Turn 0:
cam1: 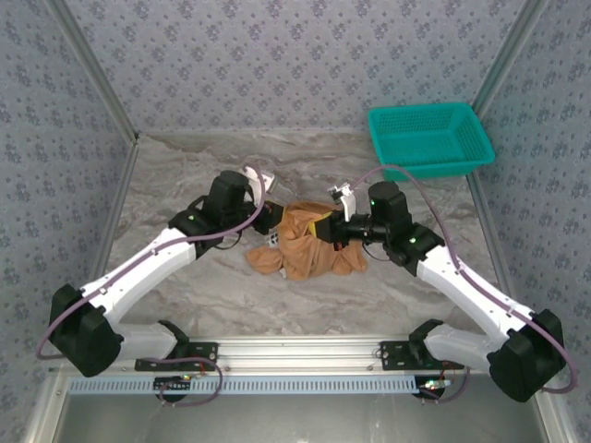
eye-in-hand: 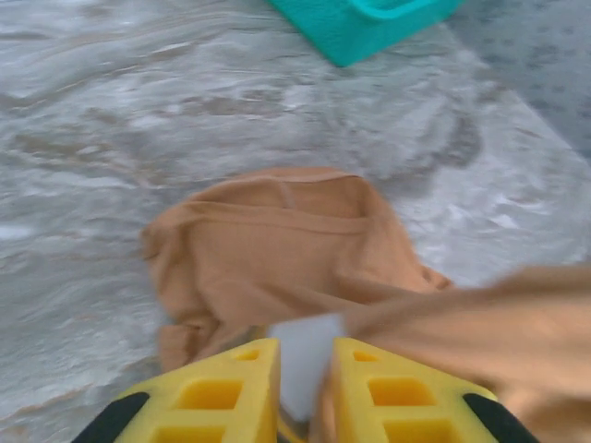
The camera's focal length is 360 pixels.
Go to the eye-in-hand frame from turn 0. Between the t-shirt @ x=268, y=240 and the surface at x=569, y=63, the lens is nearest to the t-shirt @ x=268, y=240.
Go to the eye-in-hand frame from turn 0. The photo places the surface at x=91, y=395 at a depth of 25.1 cm.
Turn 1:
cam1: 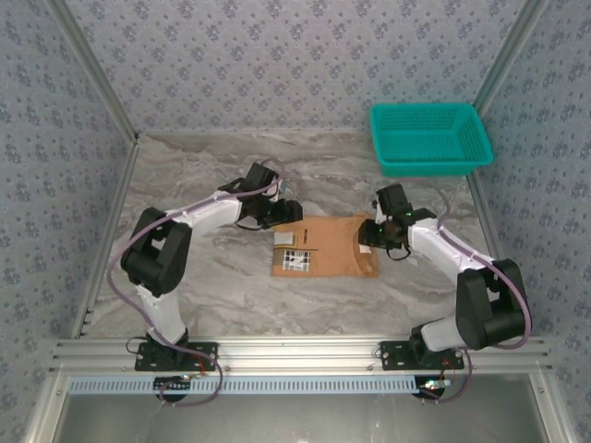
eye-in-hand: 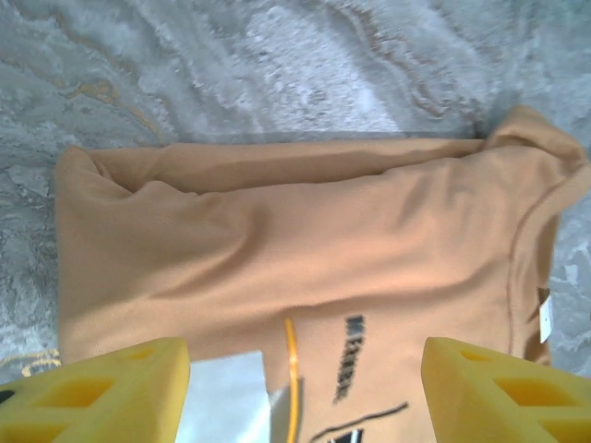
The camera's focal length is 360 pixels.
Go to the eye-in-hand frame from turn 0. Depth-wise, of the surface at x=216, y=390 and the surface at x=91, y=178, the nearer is the surface at x=216, y=390.
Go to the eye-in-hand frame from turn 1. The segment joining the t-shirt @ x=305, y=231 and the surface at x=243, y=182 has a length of 3.0 cm.
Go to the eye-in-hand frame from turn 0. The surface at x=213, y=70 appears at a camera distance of 41.9 cm.
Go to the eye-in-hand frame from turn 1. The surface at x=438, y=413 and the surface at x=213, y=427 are 8.0 cm apart.
